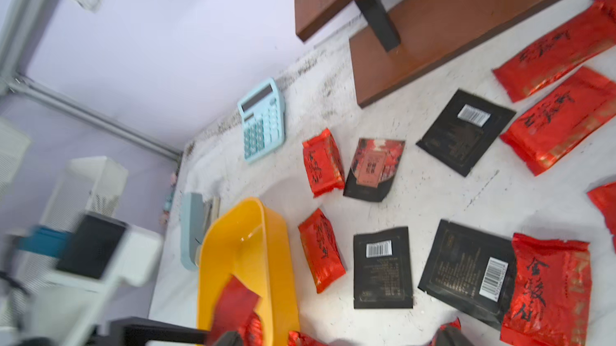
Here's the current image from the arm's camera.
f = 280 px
Assuming the camera doesn't move, which way should the red sachet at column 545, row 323 be pushed sideways so it sits in the horizontal centre of the image?
left
is the red sachet down or up from the barcode label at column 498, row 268 in the frame
down
I need the barcode label lined up with the gripper without moving the gripper. Should I move it left or right, as it appears in the image?
left
